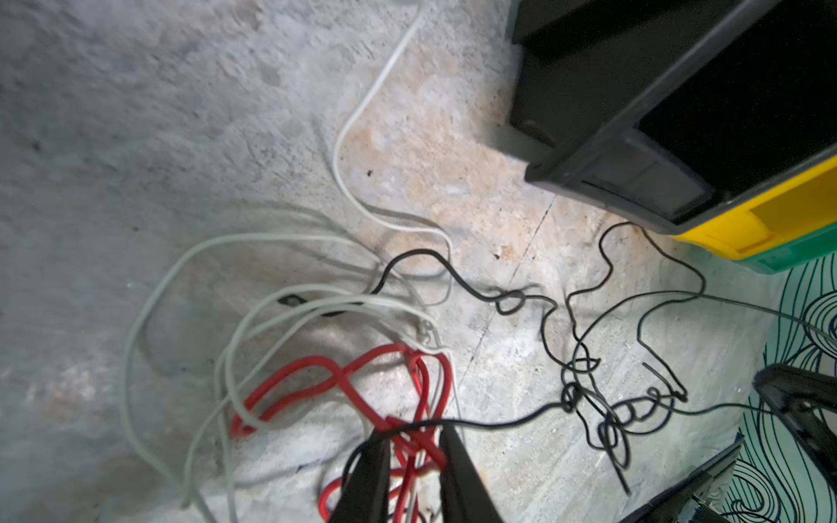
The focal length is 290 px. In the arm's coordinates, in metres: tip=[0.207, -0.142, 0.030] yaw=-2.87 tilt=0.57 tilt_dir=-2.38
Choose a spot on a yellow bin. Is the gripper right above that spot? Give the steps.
Yellow bin: pixel (728, 238)
Spot straight below the gripper: (409, 439)
Error right in the image ≈ 0.223 m
Error up in the image ≈ 0.049 m
Image right, in the arm's axes = (cos(yaw), sin(yaw)) = (cos(-2.87), sin(-2.87)) = (-0.963, -0.268)
Image up, in the arm's axes = (-sin(yaw), cos(yaw)) = (0.268, -0.963)
Move = error right × image right + error up × image up = 0.223 × (-0.963, -0.268) + 0.049 × (0.268, -0.963) = (-0.202, -0.107) m
Goal = tip + move = (0.207, -0.142) + (-0.202, -0.107) = (0.005, -0.249) m
Distance to move = √((-0.202)² + (-0.107)²) = 0.229 m
Lined up (within 0.02 m)? 0.229 ≥ 0.02, so no
